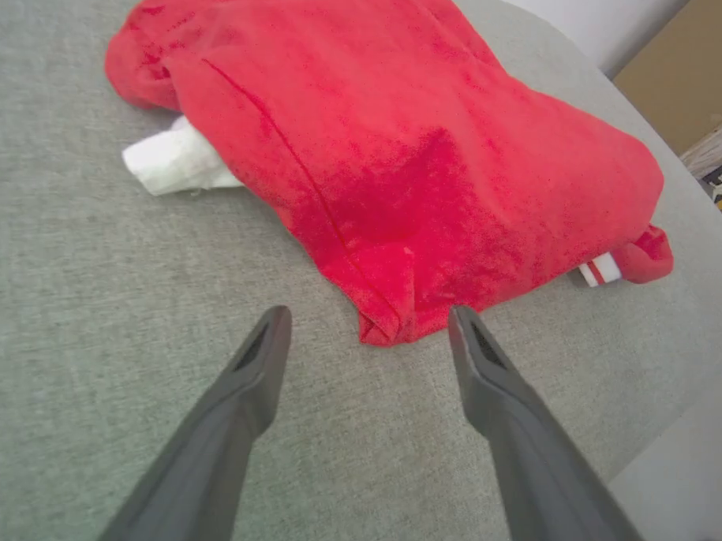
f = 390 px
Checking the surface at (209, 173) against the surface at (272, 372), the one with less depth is the surface at (272, 372).
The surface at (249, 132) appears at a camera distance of 117mm.
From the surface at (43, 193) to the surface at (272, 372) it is 97mm.
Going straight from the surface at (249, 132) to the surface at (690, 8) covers 1002mm.
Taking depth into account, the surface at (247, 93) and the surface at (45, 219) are 71mm apart.
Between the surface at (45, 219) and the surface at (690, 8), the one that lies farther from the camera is the surface at (690, 8).
